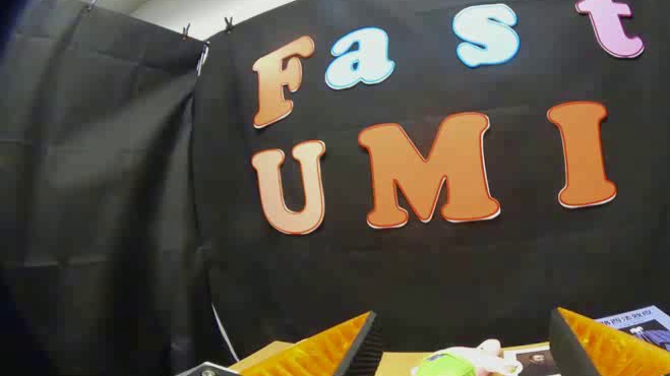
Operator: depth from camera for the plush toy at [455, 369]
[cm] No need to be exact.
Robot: Maybe 47 cm.
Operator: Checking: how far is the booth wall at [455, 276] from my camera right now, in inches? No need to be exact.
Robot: That's 31 in.
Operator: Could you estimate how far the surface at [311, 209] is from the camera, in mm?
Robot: Around 984 mm.
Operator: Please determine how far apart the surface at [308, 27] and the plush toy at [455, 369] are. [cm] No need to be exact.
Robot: Somewhere around 123 cm.
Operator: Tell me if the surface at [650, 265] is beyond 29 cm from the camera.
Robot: yes
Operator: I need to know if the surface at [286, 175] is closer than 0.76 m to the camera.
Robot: no
